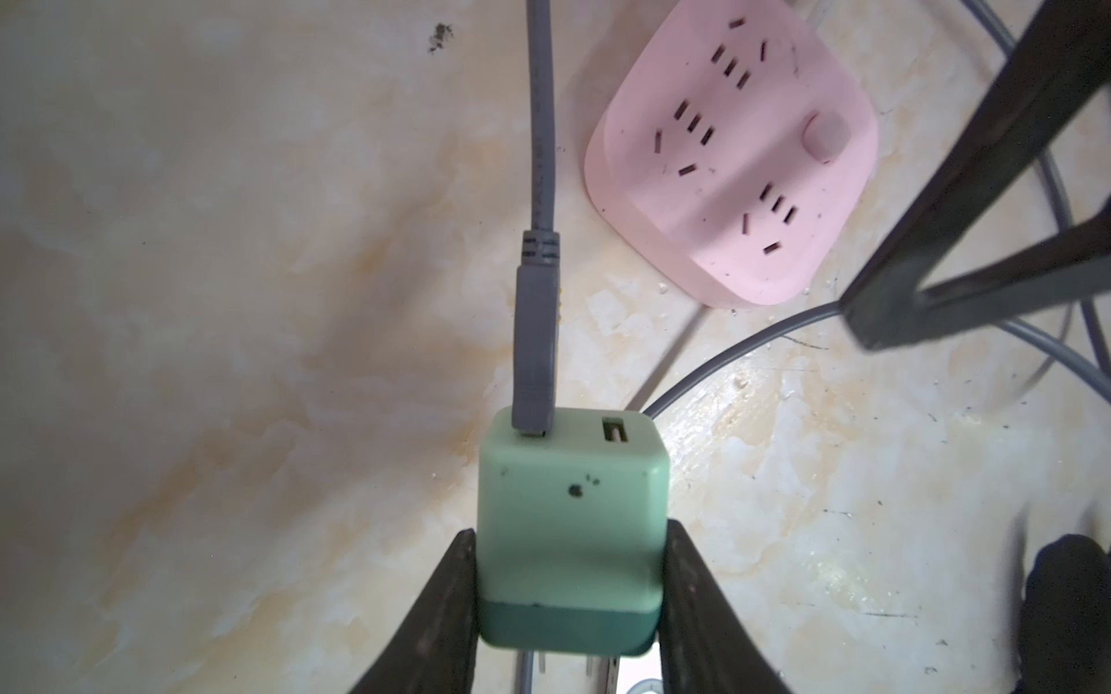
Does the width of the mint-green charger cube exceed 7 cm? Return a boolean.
false
